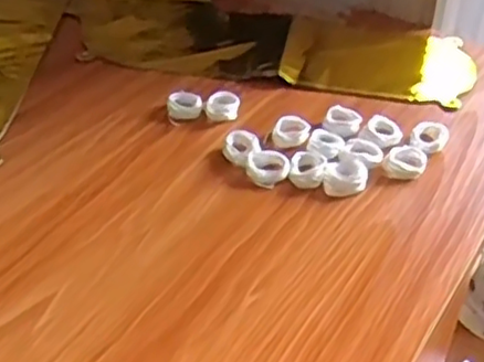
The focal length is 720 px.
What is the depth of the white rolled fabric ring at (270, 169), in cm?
52.1
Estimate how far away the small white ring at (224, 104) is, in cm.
57.9
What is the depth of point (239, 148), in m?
0.53
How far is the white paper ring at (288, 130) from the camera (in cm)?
55.6
